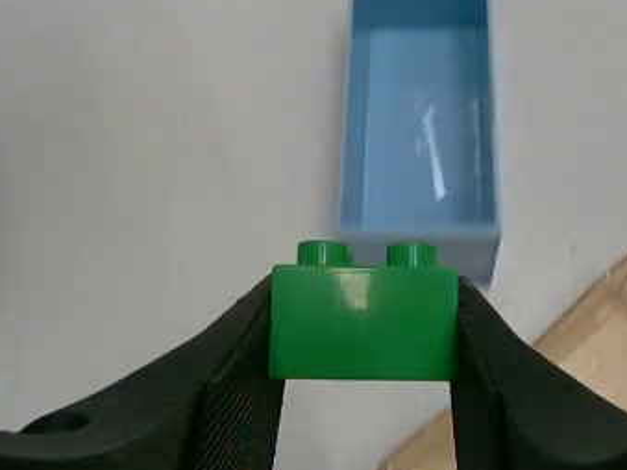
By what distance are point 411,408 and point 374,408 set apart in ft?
0.06

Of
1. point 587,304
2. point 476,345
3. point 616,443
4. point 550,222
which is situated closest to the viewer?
point 616,443

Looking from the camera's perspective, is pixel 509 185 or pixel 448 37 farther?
pixel 448 37

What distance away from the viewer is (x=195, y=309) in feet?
1.32

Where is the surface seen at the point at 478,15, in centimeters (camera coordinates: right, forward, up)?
(9.8, 41.9, 13.0)

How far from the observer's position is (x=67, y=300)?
0.42 m

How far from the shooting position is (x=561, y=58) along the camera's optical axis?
42.3 centimetres

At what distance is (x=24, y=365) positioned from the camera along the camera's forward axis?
408mm

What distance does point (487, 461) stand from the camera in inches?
3.20

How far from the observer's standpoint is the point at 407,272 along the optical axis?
12.5 centimetres

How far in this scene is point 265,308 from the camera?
0.13 m

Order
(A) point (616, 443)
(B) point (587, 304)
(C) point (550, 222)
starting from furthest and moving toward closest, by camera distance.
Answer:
1. (C) point (550, 222)
2. (B) point (587, 304)
3. (A) point (616, 443)

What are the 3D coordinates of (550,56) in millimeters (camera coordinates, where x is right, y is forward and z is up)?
(144, 425, 109)

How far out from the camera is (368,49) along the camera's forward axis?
0.44m

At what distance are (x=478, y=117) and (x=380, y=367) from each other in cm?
31.4

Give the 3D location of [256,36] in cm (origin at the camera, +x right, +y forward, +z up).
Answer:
(-3.6, 46.6, 12.7)

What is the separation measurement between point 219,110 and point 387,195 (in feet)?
0.40

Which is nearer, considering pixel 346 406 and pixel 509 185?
pixel 346 406

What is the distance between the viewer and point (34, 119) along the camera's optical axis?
46.9 centimetres

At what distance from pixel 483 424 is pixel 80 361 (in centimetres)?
35.1

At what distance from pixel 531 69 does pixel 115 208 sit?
259 millimetres

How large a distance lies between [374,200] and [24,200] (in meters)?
0.21

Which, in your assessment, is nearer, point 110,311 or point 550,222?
point 550,222
